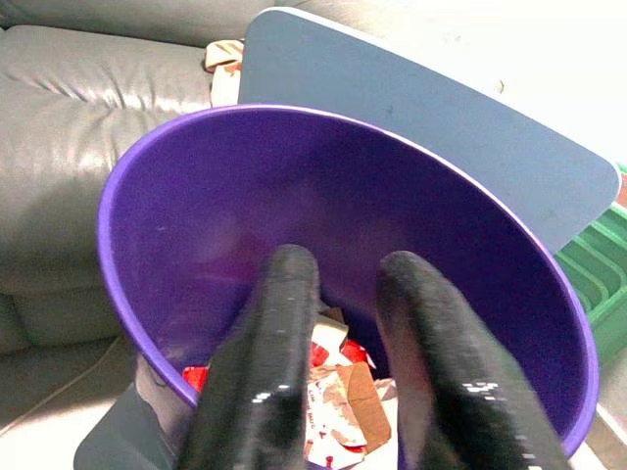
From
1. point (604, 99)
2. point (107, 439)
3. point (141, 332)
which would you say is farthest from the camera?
point (604, 99)

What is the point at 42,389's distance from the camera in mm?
648

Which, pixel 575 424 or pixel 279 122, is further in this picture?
pixel 279 122

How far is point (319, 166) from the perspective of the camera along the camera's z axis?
1.162ft

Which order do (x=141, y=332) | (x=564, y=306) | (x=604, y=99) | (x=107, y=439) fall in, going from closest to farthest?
(x=141, y=332)
(x=564, y=306)
(x=107, y=439)
(x=604, y=99)

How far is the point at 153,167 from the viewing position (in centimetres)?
23.9

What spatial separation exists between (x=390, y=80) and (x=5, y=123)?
408mm

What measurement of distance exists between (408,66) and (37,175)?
382mm

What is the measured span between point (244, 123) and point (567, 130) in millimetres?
277

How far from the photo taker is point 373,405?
14.16 inches

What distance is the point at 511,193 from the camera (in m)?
0.375

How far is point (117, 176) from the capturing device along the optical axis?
0.655 feet

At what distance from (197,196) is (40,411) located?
0.564 meters

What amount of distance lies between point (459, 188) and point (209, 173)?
20.3 centimetres

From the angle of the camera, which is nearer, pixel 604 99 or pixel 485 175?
pixel 485 175

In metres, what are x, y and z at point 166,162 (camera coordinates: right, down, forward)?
(-0.095, -0.047, 0.250)

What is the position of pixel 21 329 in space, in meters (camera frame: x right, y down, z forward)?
(-0.390, 0.123, 0.522)

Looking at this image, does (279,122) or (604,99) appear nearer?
(279,122)

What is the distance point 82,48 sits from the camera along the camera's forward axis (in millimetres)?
632

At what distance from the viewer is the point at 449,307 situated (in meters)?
0.069

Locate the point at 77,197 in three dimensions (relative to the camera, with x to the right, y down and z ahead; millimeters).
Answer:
(-255, -42, 422)

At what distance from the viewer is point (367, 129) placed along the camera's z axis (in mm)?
340

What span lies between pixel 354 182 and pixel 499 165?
0.448ft
